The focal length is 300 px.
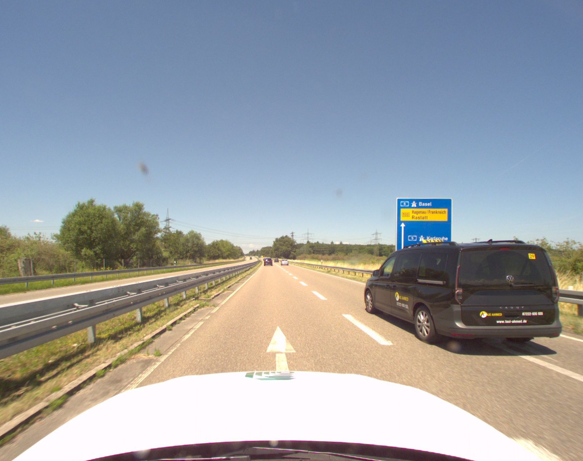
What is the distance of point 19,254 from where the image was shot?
28.6 m

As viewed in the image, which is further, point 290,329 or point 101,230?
point 101,230

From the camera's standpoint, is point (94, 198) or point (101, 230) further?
point (94, 198)

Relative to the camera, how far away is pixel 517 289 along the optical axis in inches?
158

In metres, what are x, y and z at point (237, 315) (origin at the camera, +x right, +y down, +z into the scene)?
(-1.45, 2.24, 7.76)

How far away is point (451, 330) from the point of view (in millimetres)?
4764

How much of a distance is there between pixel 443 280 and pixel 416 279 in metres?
0.87

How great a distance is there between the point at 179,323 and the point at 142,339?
180 centimetres

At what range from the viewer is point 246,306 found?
9.38 m

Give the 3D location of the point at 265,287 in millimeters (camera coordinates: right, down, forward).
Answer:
(-1414, 2966, 15419)

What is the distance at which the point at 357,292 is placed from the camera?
43.0ft

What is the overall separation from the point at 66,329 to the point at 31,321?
62 cm

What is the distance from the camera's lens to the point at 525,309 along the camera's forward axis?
397 cm

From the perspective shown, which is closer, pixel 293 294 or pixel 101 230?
pixel 293 294

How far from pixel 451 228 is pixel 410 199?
9.79 feet

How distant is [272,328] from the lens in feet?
20.9

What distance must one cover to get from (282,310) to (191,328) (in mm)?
3037

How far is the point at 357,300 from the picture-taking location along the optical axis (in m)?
10.7

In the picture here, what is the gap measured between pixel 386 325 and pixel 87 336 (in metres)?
6.13

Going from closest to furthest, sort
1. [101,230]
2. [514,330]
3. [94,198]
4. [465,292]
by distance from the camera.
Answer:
1. [514,330]
2. [465,292]
3. [101,230]
4. [94,198]

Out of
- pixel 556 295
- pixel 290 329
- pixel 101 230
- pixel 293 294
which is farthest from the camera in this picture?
pixel 101 230

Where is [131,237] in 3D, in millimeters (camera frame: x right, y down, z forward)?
(-27382, 1128, 49366)

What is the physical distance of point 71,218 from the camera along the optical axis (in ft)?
130
